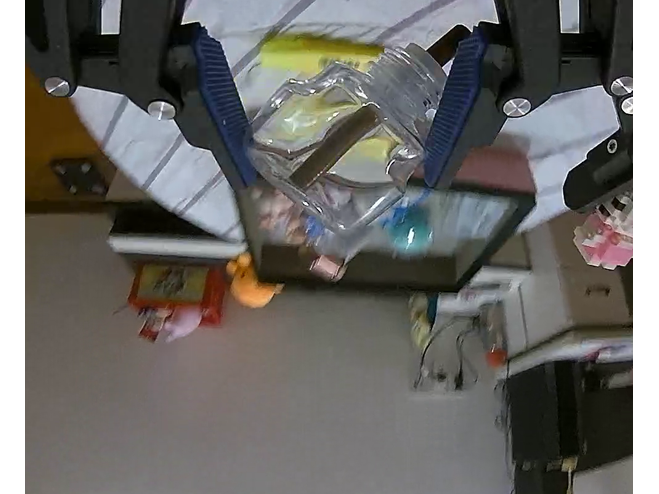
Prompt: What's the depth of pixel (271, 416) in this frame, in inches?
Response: 49.9 in from the camera.

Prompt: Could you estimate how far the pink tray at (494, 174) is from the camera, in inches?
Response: It's about 12.5 in away.

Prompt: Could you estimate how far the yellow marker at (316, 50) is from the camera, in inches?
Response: 9.6 in from the camera.

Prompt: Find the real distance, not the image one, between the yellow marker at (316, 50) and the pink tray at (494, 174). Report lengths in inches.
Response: About 7.5 in.

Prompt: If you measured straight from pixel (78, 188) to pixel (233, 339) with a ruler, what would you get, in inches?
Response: Around 40.6 in.

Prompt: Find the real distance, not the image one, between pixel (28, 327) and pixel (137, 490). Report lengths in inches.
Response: roughly 35.0 in

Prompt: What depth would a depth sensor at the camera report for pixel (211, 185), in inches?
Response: Close to 15.7 in.

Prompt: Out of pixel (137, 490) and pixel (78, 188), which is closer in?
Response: That would be pixel (137, 490).

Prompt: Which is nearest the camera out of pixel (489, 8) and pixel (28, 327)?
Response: The closer one is pixel (489, 8).

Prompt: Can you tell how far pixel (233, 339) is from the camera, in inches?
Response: It's roughly 54.7 in from the lens.

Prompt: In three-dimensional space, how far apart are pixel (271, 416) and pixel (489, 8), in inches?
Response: That's roughly 53.1 in.

